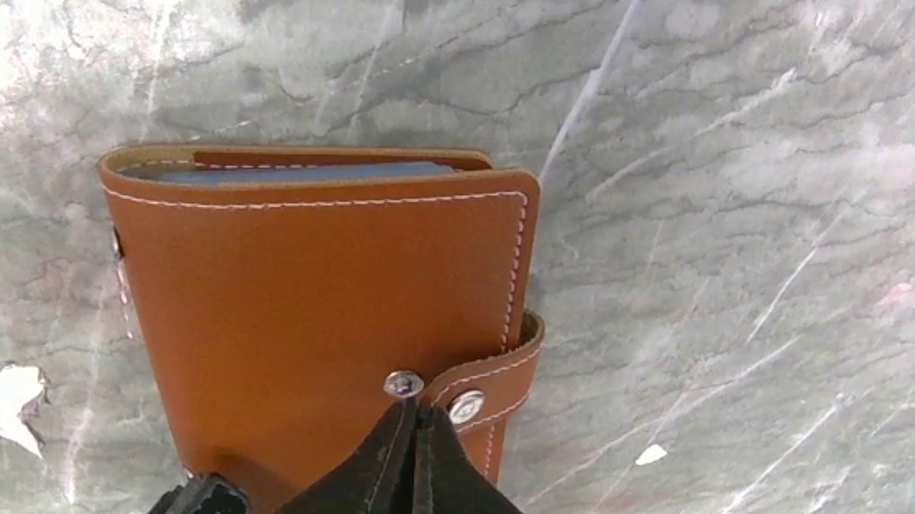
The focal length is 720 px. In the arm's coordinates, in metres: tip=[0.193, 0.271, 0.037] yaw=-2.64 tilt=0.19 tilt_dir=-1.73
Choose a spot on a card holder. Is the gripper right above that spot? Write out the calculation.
Card holder: at (331, 288)
Spot straight below the gripper: (412, 384)
Offset right in the picture: about -0.015 m
Offset up in the picture: about 0.027 m
Picture right, in the arm's axes = (cos(yaw), sin(yaw)) = (cos(-2.64), sin(-2.64)) = (-0.877, -0.481)
Picture up, in the arm's axes = (-sin(yaw), cos(yaw)) = (0.481, -0.877)
Move = offset right * picture right + offset up * picture up = -0.015 * (-0.877, -0.481) + 0.027 * (0.481, -0.877) = (0.026, -0.016) m
New position = tip + move = (0.193, 0.271) + (0.026, -0.016) = (0.219, 0.255) m
Distance to move = sqrt(0.026^2 + (-0.016)^2) = 0.031 m
Lined up (within 0.02 m)? 0.031 >= 0.02, so no
